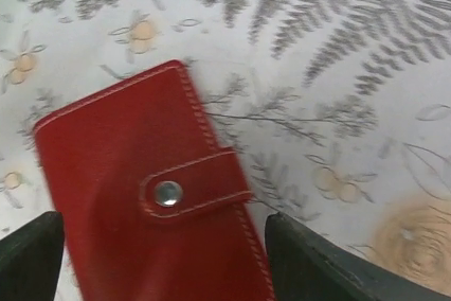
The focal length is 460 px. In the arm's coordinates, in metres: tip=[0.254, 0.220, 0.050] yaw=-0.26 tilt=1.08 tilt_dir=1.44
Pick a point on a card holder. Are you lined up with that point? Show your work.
Card holder: pixel (152, 205)
Going straight down, the gripper lands at: (178, 226)
Gap right in the picture ≈ -0.010 m
Gap up in the picture ≈ 0.009 m
Picture right, in the arm's axes = (cos(yaw), sin(yaw)) = (cos(-0.26), sin(-0.26)) = (0.966, -0.257)
Picture up, in the arm's axes = (-sin(yaw), cos(yaw)) = (0.257, 0.966)
Move = gap right · picture right + gap up · picture up = -0.010 · (0.966, -0.257) + 0.009 · (0.257, 0.966) = (-0.007, 0.011) m
Target = tip + move = (0.254, 0.220) + (-0.007, 0.011) = (0.247, 0.231) m
Distance to move = √((-0.007)² + 0.011²) = 0.013 m
Lined up (within 0.02 m)? 0.013 < 0.02, so yes
